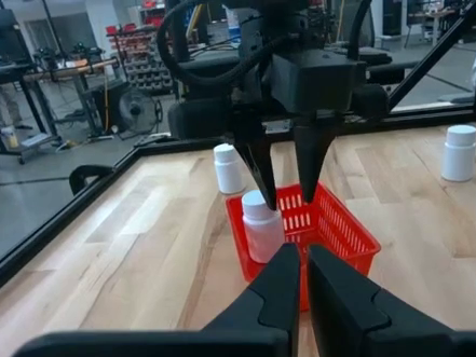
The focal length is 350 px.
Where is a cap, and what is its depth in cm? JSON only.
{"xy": [460, 133], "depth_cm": 47.3}
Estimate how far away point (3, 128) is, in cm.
336.1
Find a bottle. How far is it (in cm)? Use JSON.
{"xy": [263, 227], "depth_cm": 36.7}
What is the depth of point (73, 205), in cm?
55.5
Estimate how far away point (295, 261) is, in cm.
9.0
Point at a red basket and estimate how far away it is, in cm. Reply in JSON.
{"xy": [322, 224], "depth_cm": 40.9}
